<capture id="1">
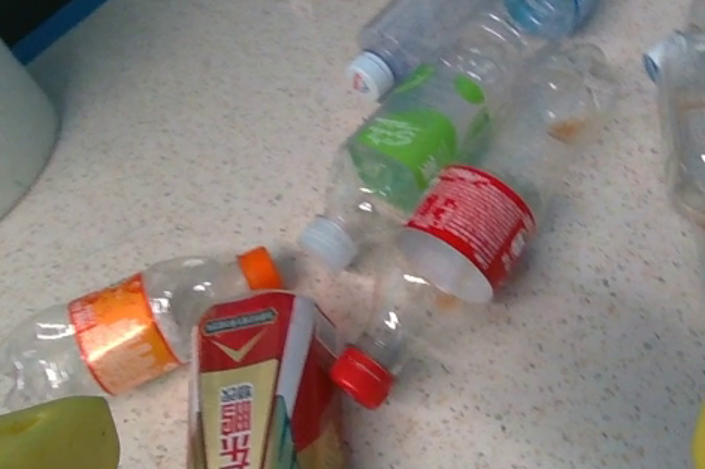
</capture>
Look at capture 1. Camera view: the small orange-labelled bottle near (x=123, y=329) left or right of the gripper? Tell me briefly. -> Left, judging by the image.
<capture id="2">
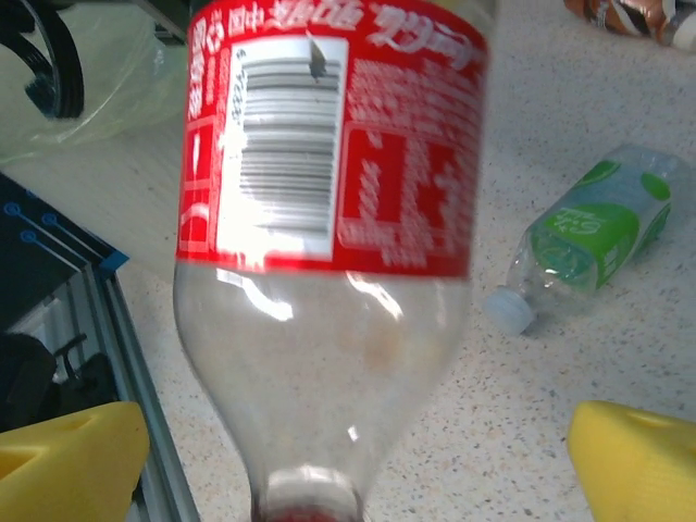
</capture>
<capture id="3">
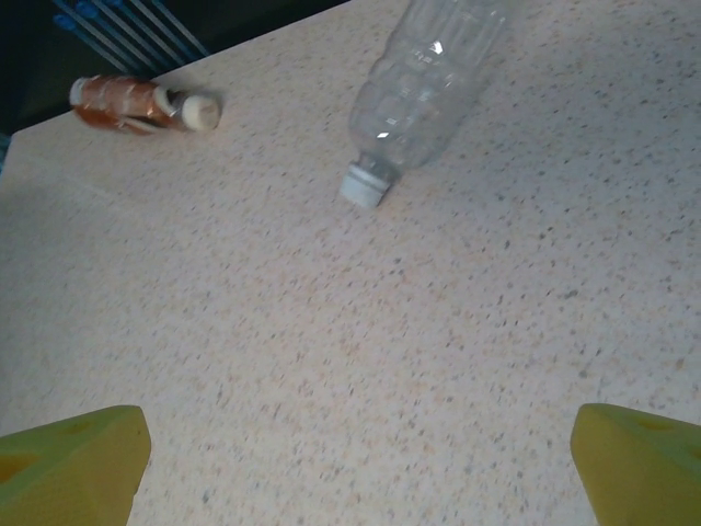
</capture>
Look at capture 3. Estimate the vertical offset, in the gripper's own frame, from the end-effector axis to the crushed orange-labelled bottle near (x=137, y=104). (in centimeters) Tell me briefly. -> Roughly 3.1 centimetres up.
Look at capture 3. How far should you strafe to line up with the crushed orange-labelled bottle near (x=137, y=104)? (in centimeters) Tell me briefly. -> Close to 21.1 centimetres left.
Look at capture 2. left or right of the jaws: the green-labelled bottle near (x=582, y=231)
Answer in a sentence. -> I'd say right.
